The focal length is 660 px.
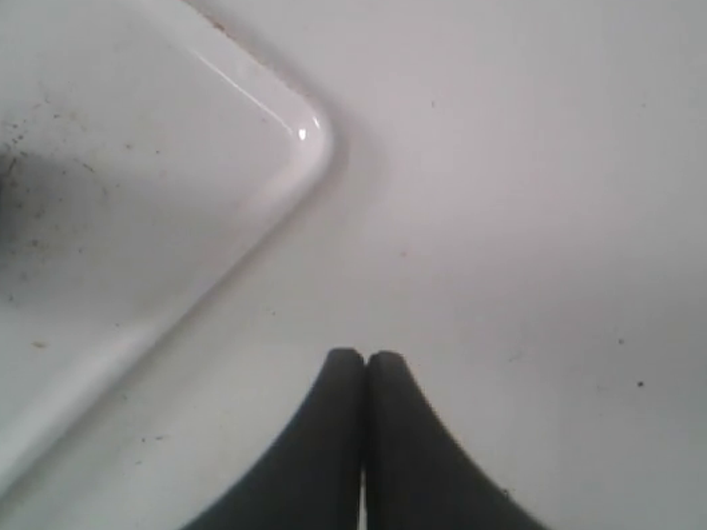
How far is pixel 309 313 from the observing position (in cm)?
27.7

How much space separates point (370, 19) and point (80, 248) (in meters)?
0.181

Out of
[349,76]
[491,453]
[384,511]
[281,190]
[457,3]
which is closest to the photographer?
[384,511]

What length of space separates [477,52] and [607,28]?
0.259 ft

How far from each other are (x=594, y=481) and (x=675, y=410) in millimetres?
50

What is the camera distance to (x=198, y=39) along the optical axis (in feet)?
1.020

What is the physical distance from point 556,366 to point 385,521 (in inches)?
8.73

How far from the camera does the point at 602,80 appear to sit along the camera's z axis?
34.2cm

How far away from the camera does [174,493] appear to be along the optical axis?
248 millimetres

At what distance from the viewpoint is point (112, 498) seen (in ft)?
0.803

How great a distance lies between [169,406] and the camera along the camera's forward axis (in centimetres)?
25.8

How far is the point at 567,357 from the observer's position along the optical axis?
0.286m

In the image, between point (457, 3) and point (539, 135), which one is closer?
point (539, 135)

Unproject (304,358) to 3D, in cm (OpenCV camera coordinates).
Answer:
(-2.0, 3.8, 27.1)

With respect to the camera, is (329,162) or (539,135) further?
(539,135)

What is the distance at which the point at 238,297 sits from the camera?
276 millimetres

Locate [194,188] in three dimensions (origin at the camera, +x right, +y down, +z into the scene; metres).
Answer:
(-0.069, -0.033, 0.288)

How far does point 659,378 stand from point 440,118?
15.4cm

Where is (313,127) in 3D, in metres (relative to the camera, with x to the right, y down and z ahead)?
(-0.018, -0.063, 0.300)

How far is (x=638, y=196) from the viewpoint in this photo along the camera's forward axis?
320 mm

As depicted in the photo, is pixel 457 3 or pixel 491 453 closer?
pixel 491 453

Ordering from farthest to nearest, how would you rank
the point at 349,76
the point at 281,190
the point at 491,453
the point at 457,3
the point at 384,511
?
the point at 457,3 → the point at 349,76 → the point at 281,190 → the point at 491,453 → the point at 384,511

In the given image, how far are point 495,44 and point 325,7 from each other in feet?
0.298
